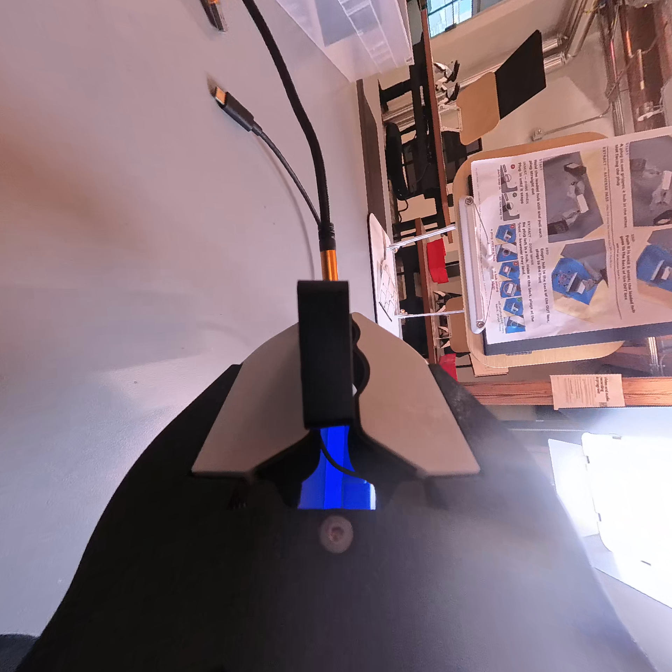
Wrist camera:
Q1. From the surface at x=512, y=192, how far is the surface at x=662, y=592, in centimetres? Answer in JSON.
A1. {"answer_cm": 61.4}

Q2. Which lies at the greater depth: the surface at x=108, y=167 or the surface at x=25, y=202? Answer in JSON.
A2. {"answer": "surface at x=108, y=167"}

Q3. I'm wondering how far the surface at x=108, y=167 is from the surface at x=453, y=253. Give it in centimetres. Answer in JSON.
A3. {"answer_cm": 450.6}

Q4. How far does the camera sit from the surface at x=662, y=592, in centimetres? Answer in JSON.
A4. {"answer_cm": 39.9}

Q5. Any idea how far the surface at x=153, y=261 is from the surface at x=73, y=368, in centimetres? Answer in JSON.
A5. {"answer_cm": 5.8}

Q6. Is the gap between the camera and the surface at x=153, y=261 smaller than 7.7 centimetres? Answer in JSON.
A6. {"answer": false}

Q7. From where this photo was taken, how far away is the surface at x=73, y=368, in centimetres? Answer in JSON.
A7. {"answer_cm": 10.4}

